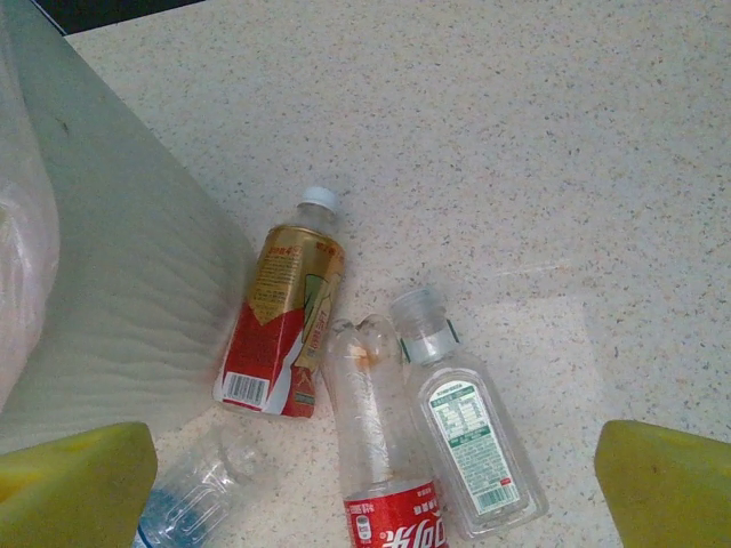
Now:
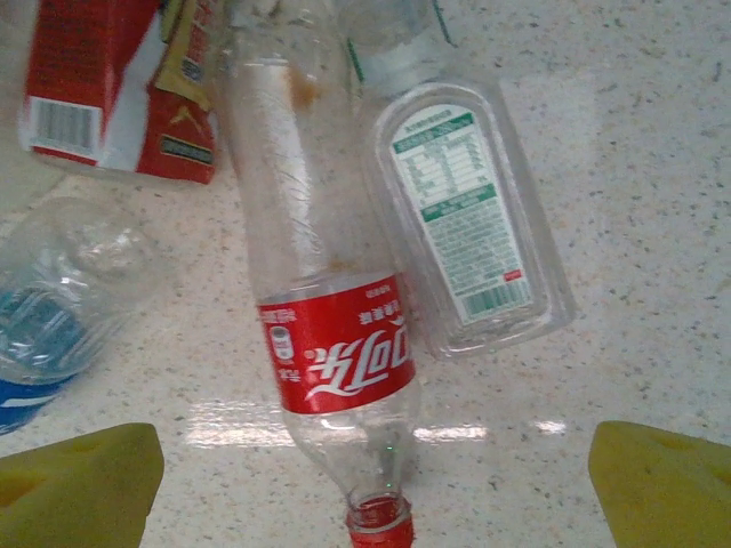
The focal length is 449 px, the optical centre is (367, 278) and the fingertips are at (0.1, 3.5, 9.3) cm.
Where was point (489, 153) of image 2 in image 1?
[484, 407]
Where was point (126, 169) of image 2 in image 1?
[276, 413]
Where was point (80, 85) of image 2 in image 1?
[259, 367]
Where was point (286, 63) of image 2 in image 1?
[362, 346]
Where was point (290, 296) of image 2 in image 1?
[369, 494]
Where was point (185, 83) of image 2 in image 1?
[306, 360]
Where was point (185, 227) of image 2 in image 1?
[287, 445]
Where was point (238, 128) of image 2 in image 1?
[334, 383]
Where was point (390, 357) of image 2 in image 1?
[433, 539]
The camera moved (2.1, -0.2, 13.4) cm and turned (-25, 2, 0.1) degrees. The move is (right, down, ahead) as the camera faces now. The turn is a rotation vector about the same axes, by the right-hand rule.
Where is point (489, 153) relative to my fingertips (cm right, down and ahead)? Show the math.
Match in image 1: (484, 407)
Lens distortion: small
Corrected for the turn = (484, 407) rotated by (25, -2, -0.1) degrees = (464, 207)
Shift in y = 207 - 153 = 54 px
Pixels from centre = 207 - 278 = -71 px
Depth = (focal length × move down - pixels from centre × move ahead) / shift = (449 × (-0.2) - (-71) × 13.4) / 54 = (-89.8 - (-951.4)) / 54 = 861.6 / 54 = 16.0 cm
Right of the camera = (x - centre x) × depth / focal length = (489 - 367) × 16.0 / 449 = 4.3 cm
Down from the camera = (y - centre y) × depth / focal length = (153 - 278) × 16.0 / 449 = -4.5 cm
Offset = (right, down, depth) - fingertips = (4.3, -4.5, 16.0) - (0.1, 3.5, 9.3) = (4.2, -8.0, 6.7) cm
Between the fingers? no
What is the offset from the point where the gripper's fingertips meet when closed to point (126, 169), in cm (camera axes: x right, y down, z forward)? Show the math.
Match in image 1: (276, 413)
Lens distortion: small
Corrected for the turn = (276, 413) rotated by (25, -2, -0.1) degrees = (263, 213)
Shift in x = 263 - 126 = 137 px
Pixels from centre = 263 - 367 = -104 px
Depth = (focal length × move right - pixels from centre × move ahead) / shift = (449 × 2.1 - (-104) × 13.4) / 137 = (942.9 - (-1393.6)) / 137 = 2336.5 / 137 = 17.1 cm
Right of the camera = (x - centre x) × depth / focal length = (126 - 367) × 17.1 / 449 = -9.2 cm
Down from the camera = (y - centre y) × depth / focal length = (169 - 278) × 17.1 / 449 = -4.2 cm
Offset = (right, down, depth) - fingertips = (-9.2, -4.2, 17.1) - (0.1, 3.5, 9.3) = (-9.3, -7.7, 7.8) cm
Between the fingers? no
